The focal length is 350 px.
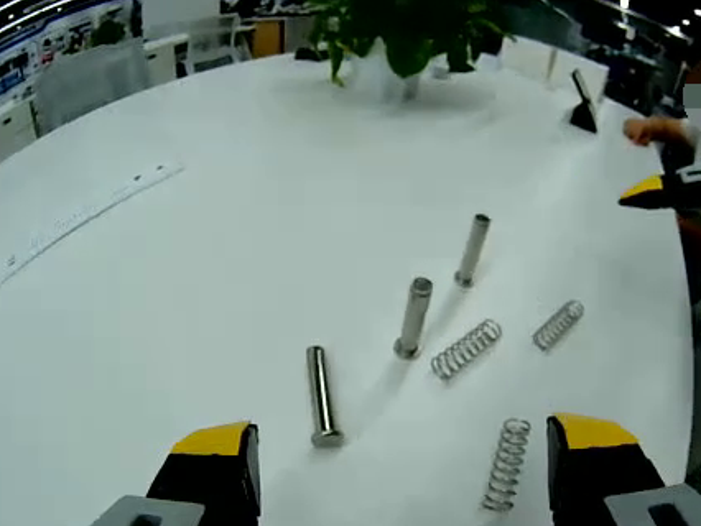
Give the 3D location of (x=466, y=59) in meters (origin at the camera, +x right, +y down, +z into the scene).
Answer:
(0.210, -0.391, 0.558)

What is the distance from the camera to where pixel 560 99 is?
86.8 centimetres

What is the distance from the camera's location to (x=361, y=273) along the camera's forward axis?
10.57 inches

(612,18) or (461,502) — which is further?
(612,18)

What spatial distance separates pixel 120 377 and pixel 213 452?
0.156 m

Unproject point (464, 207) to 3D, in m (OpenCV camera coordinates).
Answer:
(0.117, -0.057, 0.343)

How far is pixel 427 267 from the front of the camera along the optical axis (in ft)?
0.903

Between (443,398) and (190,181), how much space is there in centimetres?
35.0

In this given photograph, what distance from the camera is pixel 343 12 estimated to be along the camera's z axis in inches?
20.67

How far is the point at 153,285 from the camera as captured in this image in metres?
0.251

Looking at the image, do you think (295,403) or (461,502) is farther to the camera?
(295,403)

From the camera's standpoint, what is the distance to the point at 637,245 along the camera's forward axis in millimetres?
311

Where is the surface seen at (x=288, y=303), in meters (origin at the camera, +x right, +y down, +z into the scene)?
(-0.044, 0.028, 0.245)

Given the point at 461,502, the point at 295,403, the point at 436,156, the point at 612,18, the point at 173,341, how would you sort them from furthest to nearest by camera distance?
the point at 612,18 → the point at 436,156 → the point at 173,341 → the point at 295,403 → the point at 461,502

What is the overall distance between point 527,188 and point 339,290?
0.286 metres

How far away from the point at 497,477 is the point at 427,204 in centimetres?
26.3

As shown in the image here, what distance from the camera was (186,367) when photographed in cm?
20.1

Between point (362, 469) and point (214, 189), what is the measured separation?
311 millimetres

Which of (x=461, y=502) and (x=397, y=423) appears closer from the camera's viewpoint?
(x=461, y=502)

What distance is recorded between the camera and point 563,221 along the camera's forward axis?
337mm

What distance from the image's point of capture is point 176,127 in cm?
51.3

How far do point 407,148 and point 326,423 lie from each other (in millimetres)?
376

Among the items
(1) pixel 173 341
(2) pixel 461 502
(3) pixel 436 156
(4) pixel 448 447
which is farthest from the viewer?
(3) pixel 436 156
